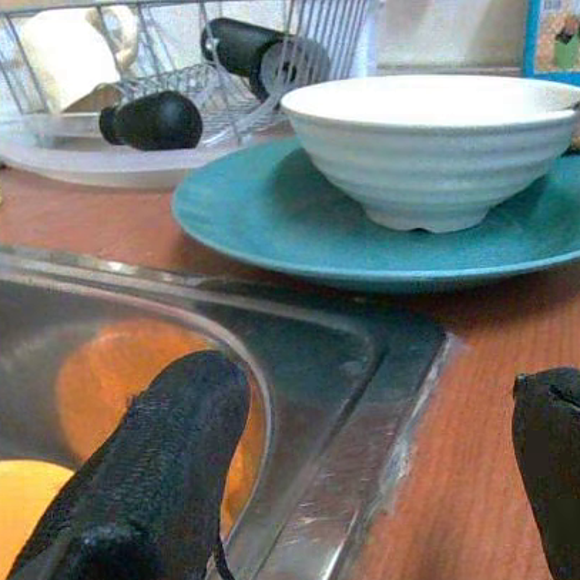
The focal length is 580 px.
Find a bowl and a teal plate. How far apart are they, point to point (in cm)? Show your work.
Bowl: at (429, 150), depth ≈ 24.3 cm
Teal plate: at (261, 207), depth ≈ 33.1 cm
Offset in the image plane ≈ 8.1 cm
Depth offset = 33.1 - 24.3 = 8.8 cm
Straight-line distance = √(offset in the image plane² + depth offset²) = √(8.1² + 8.8²) = 12.0 cm
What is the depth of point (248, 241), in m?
0.29
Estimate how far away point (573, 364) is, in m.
0.22
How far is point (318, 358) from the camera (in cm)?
22.5
